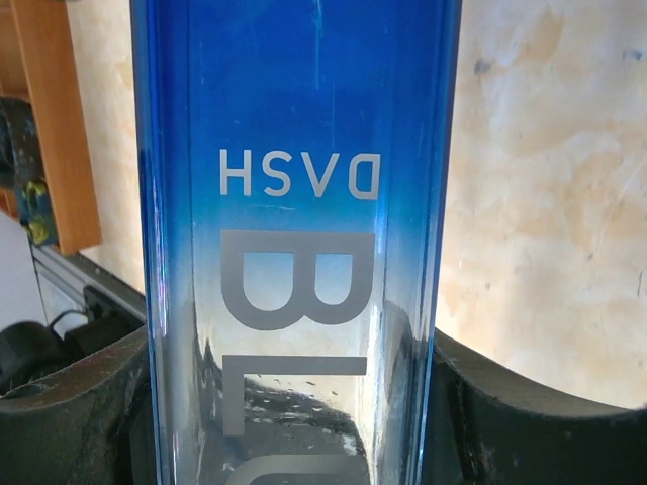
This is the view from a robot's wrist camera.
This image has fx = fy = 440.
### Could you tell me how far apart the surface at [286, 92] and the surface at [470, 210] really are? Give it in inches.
It's about 6.8 in.

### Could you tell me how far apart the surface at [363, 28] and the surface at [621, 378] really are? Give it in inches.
It's about 8.3 in.

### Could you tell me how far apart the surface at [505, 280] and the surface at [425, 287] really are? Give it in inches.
It's about 6.2 in.

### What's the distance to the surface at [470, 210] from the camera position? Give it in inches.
9.1 in from the camera.

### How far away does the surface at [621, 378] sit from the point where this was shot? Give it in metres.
Its depth is about 0.208 m.

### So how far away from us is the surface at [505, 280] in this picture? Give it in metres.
It's about 0.230 m away.

